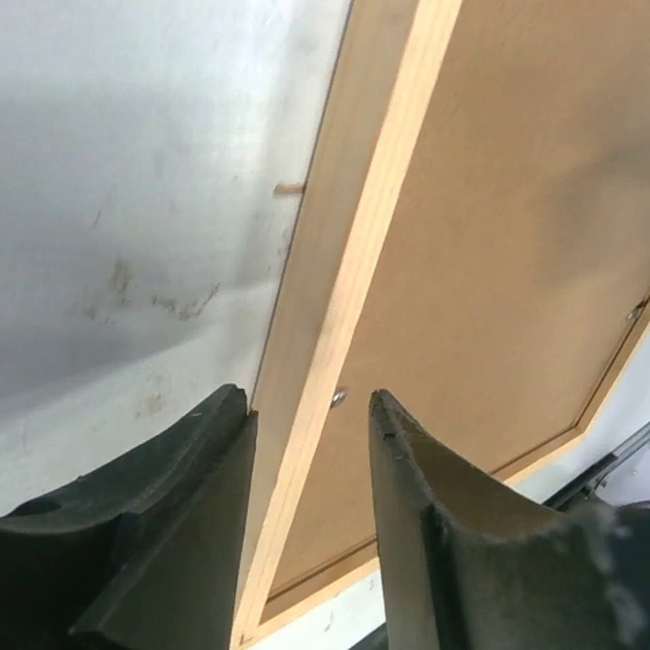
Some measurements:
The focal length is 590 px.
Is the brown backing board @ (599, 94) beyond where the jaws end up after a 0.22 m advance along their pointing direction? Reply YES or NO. NO.
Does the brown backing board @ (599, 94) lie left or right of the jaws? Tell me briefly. Right.
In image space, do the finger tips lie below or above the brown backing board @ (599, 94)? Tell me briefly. The finger tips appear below the brown backing board @ (599, 94) in the picture.
